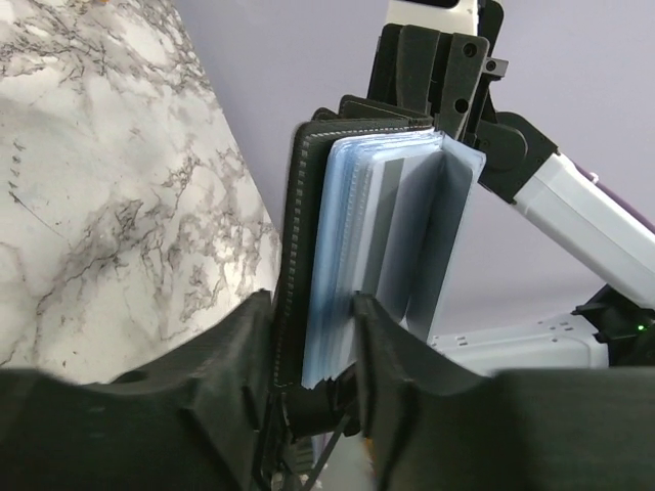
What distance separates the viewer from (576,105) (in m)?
0.567

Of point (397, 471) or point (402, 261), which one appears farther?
point (402, 261)

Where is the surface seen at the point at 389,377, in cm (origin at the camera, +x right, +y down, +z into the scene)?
(1.2, 2.7, 8.5)

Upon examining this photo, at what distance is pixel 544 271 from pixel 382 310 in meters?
0.670

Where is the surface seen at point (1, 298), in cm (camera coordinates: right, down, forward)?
(-15.6, 2.3, 18.8)

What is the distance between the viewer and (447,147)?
0.483ft

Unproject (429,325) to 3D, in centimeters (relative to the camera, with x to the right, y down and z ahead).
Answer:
(4.1, 3.1, 16.8)

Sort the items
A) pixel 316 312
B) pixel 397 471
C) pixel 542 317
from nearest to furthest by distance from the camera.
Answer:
pixel 397 471
pixel 316 312
pixel 542 317

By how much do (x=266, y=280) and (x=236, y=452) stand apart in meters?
0.444

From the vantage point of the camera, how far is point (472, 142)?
0.259 meters

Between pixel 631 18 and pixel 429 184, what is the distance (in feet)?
1.884

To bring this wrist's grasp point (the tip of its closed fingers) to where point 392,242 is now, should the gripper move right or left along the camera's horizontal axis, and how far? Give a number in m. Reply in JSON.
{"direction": "right", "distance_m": 0.029}

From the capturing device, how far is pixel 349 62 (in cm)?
56.9

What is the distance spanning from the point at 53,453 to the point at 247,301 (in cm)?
9.1

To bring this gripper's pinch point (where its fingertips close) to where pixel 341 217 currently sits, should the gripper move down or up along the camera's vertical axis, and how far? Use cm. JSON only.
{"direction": "up", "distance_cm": 2.9}

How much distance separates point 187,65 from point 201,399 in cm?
51.6

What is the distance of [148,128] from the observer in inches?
14.25

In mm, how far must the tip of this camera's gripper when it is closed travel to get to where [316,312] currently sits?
14

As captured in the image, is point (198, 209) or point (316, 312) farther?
point (198, 209)

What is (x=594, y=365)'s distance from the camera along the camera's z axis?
374 millimetres

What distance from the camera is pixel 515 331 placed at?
0.414 metres

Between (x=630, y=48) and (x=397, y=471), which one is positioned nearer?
(x=397, y=471)

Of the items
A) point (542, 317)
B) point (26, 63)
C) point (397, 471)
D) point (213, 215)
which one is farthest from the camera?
point (542, 317)

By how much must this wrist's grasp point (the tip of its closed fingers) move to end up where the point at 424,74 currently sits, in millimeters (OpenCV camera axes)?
(58, -116, 72)

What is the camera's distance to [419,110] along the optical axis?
0.724 ft

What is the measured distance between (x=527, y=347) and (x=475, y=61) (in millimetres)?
292

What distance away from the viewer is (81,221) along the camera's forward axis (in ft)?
0.823
